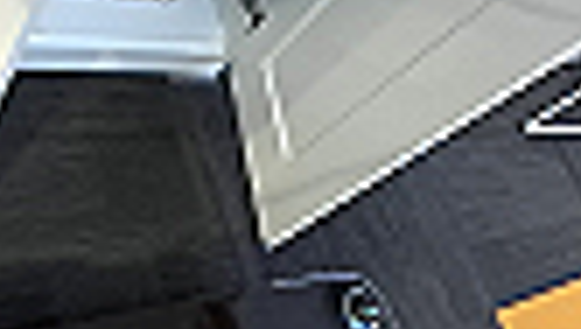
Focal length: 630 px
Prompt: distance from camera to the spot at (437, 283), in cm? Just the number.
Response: 134.3

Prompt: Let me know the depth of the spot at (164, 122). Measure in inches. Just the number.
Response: 43.5

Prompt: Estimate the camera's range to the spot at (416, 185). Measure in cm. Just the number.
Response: 145.6

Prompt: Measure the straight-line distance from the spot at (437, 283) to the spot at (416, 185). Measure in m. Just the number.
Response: 0.235

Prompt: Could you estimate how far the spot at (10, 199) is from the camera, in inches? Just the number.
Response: 34.5

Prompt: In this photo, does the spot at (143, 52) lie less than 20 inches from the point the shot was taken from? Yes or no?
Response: no

